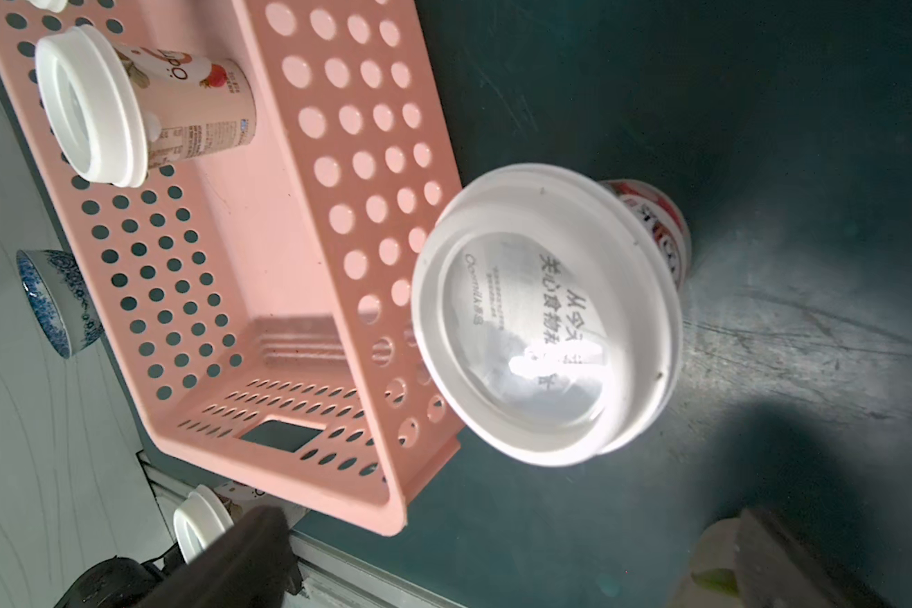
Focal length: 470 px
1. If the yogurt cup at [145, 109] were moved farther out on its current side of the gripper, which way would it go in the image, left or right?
left
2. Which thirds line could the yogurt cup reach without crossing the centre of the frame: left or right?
left
